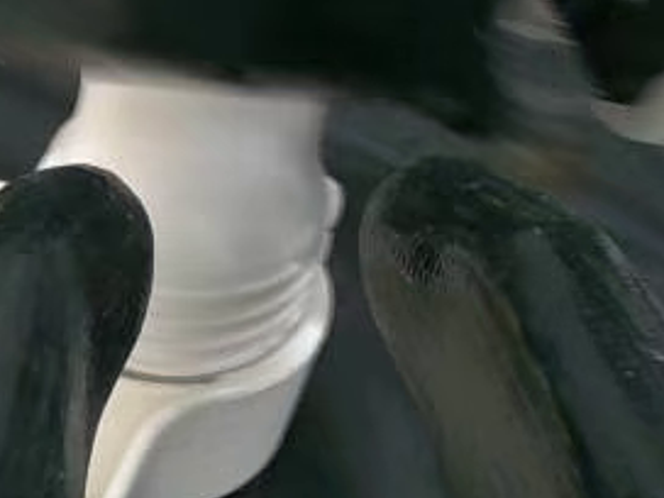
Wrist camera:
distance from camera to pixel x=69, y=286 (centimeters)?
around 7.4 centimeters
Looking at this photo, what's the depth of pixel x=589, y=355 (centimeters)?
around 6.8 centimeters
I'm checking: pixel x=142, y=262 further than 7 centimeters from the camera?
yes
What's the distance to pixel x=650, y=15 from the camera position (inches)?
around 4.0 inches
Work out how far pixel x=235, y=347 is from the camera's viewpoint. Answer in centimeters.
around 17.1 centimeters
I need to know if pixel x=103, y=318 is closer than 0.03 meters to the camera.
no
